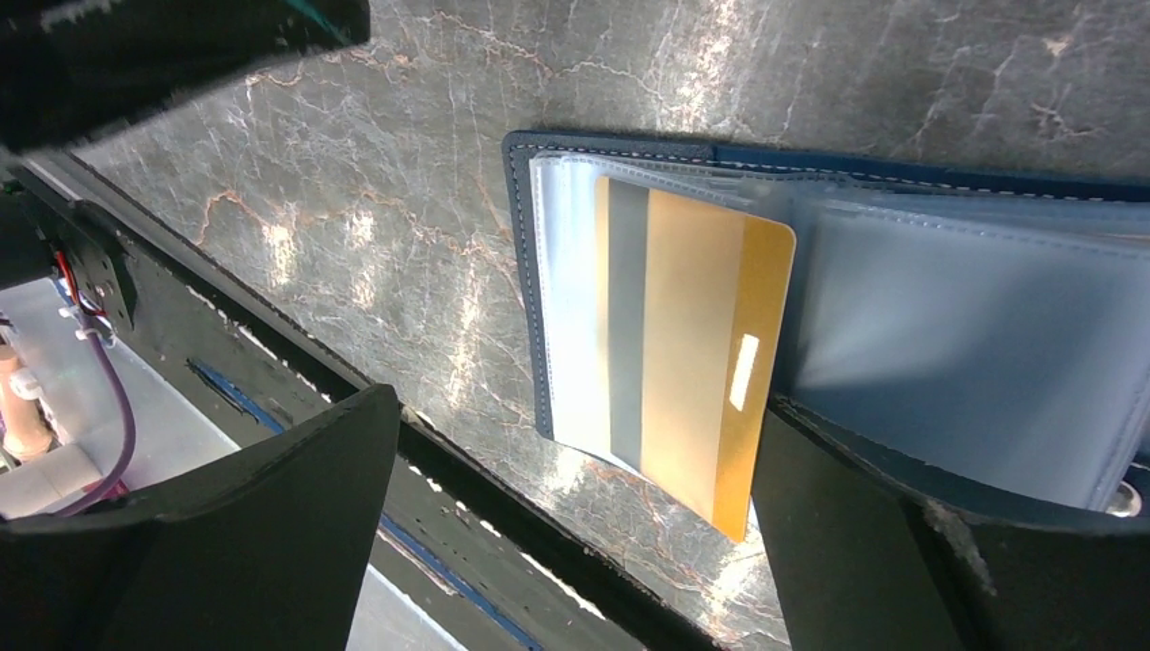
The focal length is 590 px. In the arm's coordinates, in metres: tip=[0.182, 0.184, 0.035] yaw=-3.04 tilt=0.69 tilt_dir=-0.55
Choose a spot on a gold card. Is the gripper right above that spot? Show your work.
Gold card: pixel (692, 270)
Where the gripper would land: (606, 361)
Offset right in the image ≈ 0.026 m
Offset up in the image ≈ 0.035 m
Image right, in the arm's axes = (cos(yaw), sin(yaw)) = (cos(-3.04), sin(-3.04)) = (-0.995, -0.101)
Image up, in the arm's axes = (-sin(yaw), cos(yaw)) = (0.101, -0.995)
Move = offset right * image right + offset up * image up = 0.026 * (-0.995, -0.101) + 0.035 * (0.101, -0.995) = (-0.022, -0.037) m
New position = tip + move = (0.182, 0.184) + (-0.022, -0.037) = (0.160, 0.147) m
Length of the move = sqrt((-0.022)^2 + (-0.037)^2) = 0.043 m
Lined up (within 0.02 m)? 0.043 >= 0.02, so no
